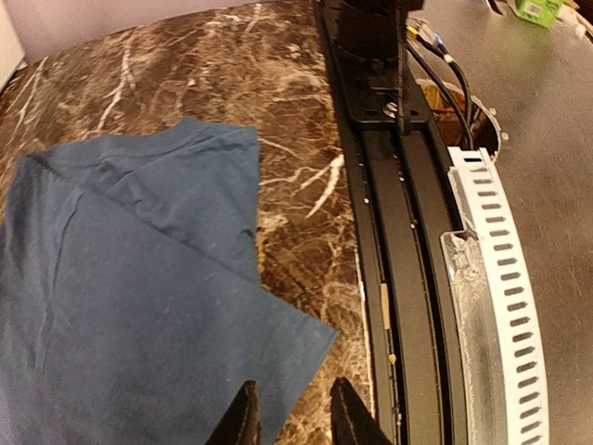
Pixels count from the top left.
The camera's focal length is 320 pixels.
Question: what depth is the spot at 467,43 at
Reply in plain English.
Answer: Estimated at 296 millimetres.

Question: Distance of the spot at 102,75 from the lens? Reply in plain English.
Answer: Approximately 302 millimetres.

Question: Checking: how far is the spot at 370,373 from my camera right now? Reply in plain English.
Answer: Approximately 169 millimetres.

